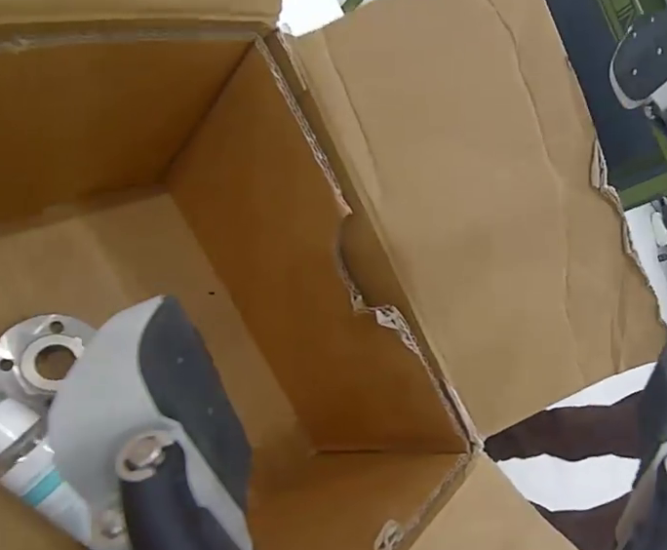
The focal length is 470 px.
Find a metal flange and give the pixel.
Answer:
[34, 360]

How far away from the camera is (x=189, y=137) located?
316 mm

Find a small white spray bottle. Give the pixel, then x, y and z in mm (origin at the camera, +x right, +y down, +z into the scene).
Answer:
[6,443], at (-154, 80, 241)

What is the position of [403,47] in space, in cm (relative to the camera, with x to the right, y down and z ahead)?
(3.5, -11.6, 24.2)

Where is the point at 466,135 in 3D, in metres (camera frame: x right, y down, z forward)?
(0.070, -0.075, 0.245)

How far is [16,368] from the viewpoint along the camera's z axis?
10.61 inches

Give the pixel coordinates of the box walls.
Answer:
(19, 124)

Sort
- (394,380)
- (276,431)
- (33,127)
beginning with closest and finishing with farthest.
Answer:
(33,127) < (394,380) < (276,431)

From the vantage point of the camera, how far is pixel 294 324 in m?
0.32

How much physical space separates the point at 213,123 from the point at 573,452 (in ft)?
3.12

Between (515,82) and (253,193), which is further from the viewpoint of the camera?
(253,193)

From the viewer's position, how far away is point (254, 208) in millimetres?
304

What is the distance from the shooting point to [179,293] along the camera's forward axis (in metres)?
0.34

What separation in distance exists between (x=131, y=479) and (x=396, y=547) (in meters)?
0.16

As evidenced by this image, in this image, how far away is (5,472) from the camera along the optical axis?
0.24 meters

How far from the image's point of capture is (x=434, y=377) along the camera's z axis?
0.820 ft

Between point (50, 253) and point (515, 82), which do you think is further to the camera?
point (50, 253)

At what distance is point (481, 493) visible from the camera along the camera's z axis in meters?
0.21

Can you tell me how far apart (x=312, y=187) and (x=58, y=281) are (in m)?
0.16

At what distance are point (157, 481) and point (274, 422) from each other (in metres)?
0.28
